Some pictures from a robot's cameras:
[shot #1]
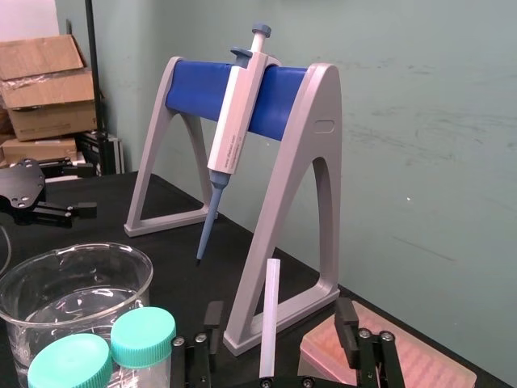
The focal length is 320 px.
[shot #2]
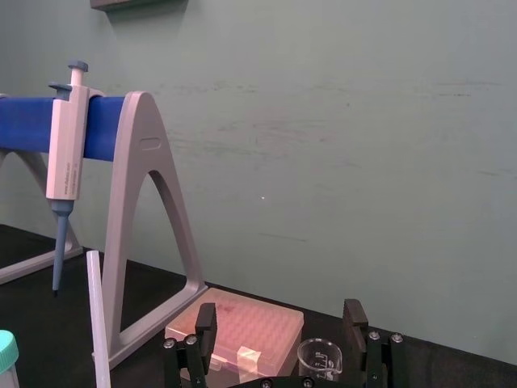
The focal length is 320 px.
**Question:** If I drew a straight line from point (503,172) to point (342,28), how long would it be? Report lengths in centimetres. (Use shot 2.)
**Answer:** A straight line from point (503,172) to point (342,28) would be 36.7 cm long.

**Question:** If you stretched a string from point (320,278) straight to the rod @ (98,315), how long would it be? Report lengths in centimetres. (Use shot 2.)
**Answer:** As the crow flies, point (320,278) to the rod @ (98,315) is 58.8 cm.

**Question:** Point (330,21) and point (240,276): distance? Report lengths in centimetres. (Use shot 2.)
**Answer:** The straight-line distance between point (330,21) and point (240,276) is 59.3 cm.

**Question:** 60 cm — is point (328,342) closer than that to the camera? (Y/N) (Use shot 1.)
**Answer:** Y

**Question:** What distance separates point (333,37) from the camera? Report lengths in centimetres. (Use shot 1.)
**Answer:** The z-distance from the camera to point (333,37) is 67.4 cm.

